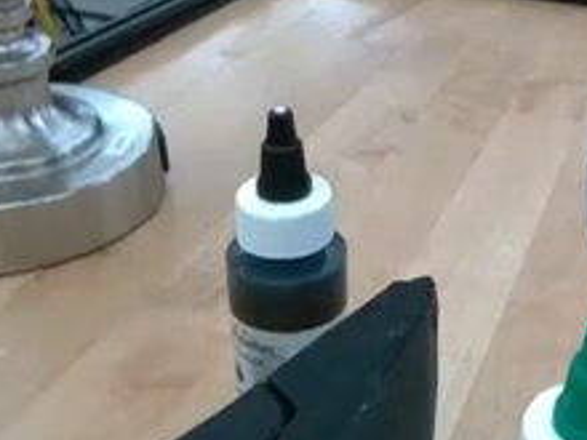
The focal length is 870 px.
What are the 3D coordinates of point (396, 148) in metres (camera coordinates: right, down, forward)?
(0.057, -0.040, 0.478)

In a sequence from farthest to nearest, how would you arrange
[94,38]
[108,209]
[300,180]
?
[94,38]
[108,209]
[300,180]

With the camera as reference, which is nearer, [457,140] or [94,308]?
[94,308]

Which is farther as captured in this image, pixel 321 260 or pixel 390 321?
pixel 321 260

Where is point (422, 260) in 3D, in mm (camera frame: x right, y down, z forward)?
(58, 18, 387)

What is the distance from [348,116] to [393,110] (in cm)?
2.7

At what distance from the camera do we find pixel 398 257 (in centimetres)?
39.0

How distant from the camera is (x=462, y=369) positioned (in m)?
0.326

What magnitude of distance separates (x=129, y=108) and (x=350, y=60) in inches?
7.48

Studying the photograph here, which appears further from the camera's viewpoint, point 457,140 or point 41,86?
point 457,140

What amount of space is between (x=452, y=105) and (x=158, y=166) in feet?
0.611

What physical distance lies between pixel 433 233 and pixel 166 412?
14.8 centimetres

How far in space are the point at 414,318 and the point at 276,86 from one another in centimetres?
47.4

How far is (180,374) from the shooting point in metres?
0.336

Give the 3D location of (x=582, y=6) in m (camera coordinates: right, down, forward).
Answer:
(0.239, -0.178, 0.681)

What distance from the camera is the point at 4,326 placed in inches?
14.44

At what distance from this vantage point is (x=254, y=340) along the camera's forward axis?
0.265 meters

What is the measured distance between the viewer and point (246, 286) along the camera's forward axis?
25.7 centimetres

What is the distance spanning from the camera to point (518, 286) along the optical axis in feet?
1.202

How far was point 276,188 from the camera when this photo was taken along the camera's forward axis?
0.815ft

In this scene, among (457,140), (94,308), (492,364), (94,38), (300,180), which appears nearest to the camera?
(300,180)

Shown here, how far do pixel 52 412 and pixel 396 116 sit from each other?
0.875 ft

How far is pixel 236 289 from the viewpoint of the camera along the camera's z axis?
262mm
